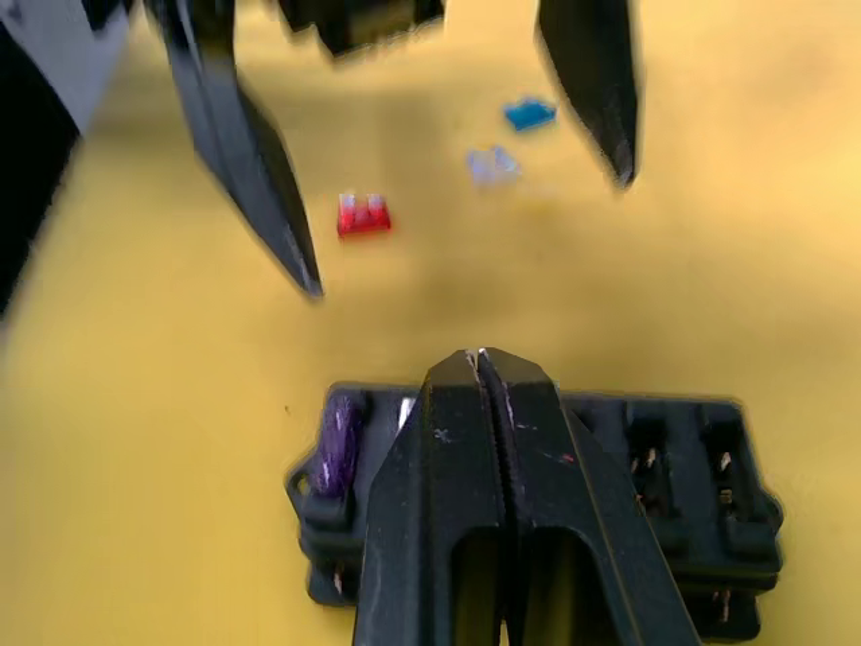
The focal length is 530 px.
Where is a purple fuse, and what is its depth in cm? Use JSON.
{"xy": [332, 471], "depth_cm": 10.4}
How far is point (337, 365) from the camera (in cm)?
14.9
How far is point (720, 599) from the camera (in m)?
0.11
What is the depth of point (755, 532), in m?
0.10
